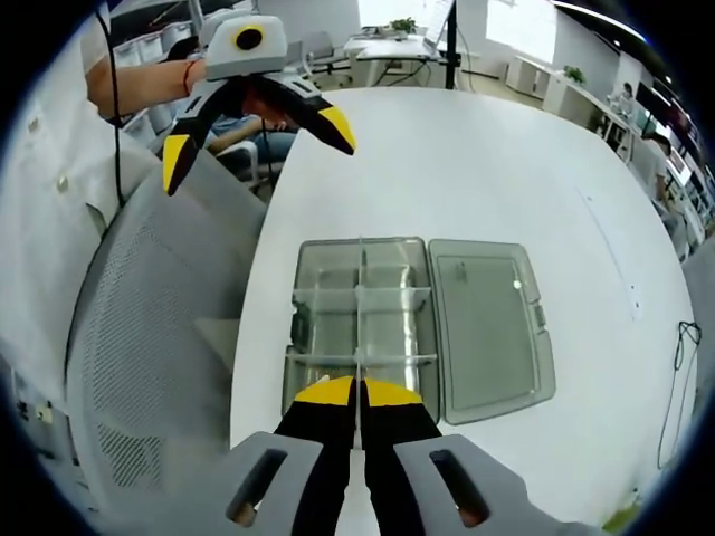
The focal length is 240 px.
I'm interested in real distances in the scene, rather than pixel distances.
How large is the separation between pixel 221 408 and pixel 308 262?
192 millimetres

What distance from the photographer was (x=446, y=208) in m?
0.284

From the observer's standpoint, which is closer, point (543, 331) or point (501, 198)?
point (543, 331)

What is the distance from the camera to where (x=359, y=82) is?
2.179 meters

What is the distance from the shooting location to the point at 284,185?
0.337m

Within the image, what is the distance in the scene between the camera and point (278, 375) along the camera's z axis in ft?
0.673

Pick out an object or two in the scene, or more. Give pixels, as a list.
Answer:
- grey mesh chair (144, 369)
- clear divider (360, 374)

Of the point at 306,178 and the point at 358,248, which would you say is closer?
the point at 358,248

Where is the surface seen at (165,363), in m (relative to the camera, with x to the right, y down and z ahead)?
(-0.196, 0.092, 0.168)

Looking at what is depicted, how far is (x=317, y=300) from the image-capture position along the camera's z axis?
0.671ft

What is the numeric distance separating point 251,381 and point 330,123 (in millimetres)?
247

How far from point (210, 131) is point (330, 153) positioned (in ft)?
2.607

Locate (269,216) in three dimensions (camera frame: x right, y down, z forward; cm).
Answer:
(-12.4, -8.0, 30.8)

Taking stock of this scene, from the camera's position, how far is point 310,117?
166 millimetres

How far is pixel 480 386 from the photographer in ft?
0.523

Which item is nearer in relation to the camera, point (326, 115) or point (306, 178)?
point (326, 115)

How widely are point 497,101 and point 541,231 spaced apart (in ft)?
1.883

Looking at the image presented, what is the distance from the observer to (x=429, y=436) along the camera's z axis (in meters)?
0.060
